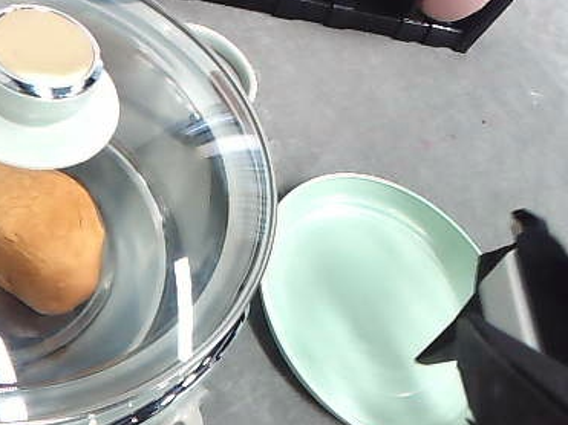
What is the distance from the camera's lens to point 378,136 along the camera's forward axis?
61.9cm

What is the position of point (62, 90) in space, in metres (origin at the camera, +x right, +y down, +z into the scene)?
(-0.081, -0.044, 0.246)

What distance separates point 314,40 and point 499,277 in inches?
14.75

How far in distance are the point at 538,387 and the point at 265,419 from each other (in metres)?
0.347

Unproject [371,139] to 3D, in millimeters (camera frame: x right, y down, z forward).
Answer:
(76, -64, 612)

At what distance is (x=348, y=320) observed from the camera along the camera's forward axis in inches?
19.49

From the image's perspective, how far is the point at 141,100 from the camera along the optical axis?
0.392 metres

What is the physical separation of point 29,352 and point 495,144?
0.490 m

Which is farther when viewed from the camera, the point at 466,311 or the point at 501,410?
the point at 466,311

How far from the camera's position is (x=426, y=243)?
568 mm

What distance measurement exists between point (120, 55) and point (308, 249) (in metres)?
0.208

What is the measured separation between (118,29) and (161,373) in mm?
195

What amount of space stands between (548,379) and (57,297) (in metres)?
0.268

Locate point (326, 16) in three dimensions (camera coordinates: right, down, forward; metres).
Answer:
(0.041, -0.189, 0.664)

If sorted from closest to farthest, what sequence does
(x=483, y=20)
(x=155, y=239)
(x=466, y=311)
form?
(x=466, y=311), (x=155, y=239), (x=483, y=20)

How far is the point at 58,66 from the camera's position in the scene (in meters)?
0.250

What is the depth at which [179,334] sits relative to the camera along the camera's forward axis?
11.37 inches

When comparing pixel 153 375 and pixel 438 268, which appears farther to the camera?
pixel 438 268

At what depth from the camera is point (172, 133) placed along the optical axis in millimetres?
390

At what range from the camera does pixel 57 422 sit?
24.4cm

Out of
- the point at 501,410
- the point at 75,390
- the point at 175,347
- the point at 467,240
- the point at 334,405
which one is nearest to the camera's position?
the point at 501,410

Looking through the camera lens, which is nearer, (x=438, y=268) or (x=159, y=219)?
(x=159, y=219)

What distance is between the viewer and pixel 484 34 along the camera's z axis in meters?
0.790
